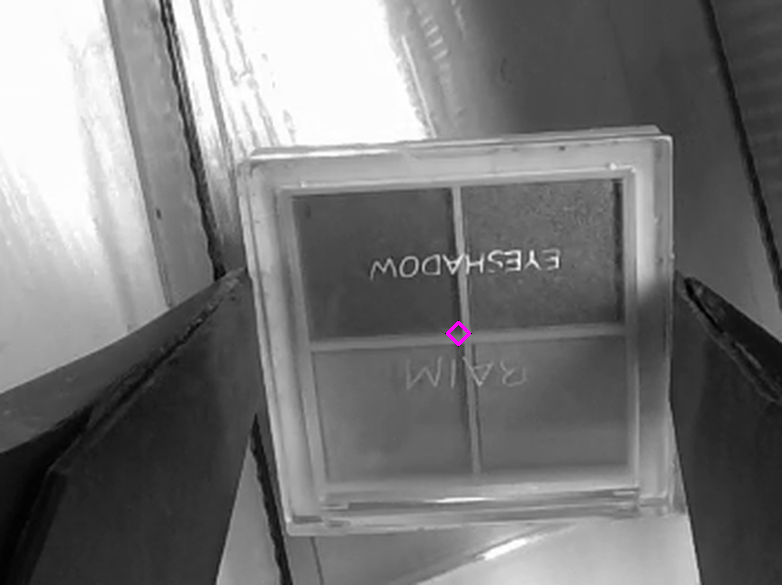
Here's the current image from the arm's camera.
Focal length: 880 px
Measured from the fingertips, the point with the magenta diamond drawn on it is 0.7cm away.
